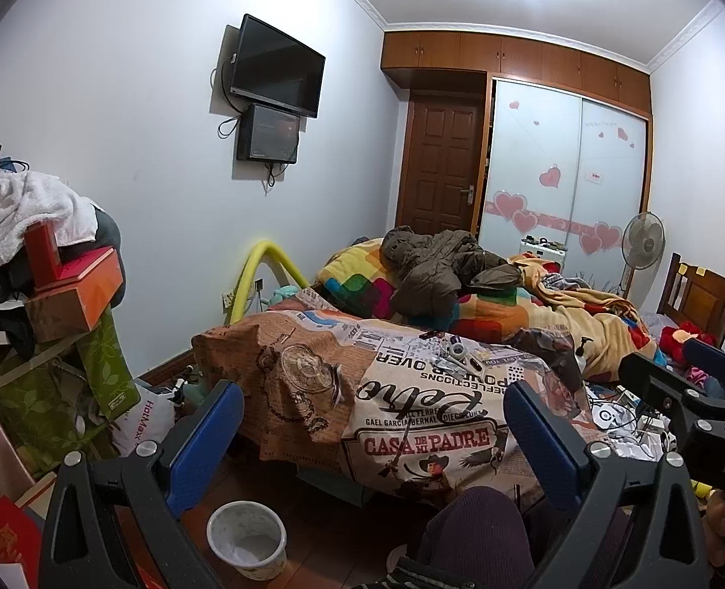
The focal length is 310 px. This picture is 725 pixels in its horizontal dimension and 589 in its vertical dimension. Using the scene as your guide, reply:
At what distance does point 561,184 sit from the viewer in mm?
2052

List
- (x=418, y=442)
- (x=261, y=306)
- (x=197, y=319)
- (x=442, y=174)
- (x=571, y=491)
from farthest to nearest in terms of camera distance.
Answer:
1. (x=442, y=174)
2. (x=261, y=306)
3. (x=197, y=319)
4. (x=418, y=442)
5. (x=571, y=491)

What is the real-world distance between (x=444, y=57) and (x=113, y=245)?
2821 mm

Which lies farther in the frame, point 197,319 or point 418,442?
point 197,319

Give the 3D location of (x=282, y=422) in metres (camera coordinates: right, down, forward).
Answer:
(-0.174, 0.274, 0.609)

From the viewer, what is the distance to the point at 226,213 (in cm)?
138.3

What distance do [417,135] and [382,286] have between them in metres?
2.58

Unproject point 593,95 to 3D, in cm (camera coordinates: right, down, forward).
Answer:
(191.7, -168.9, 163.6)

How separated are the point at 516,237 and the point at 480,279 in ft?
5.41

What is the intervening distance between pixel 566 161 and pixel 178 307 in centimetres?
286.7

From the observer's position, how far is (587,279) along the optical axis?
7.060 feet

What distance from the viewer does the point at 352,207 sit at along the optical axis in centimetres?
258.5

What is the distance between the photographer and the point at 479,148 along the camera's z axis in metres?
2.78

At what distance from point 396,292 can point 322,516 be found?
740 millimetres

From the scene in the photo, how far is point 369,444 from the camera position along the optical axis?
0.57 m

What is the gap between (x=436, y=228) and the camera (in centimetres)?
325.4

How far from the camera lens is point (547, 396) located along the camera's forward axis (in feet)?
2.04

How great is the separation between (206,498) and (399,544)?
597 mm

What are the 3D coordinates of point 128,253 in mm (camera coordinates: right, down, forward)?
(-909, -159, 943)

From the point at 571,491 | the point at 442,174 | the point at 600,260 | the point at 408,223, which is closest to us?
the point at 571,491

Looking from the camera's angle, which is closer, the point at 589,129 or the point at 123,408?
the point at 123,408

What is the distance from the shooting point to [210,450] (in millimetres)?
88

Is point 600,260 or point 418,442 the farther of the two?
point 600,260
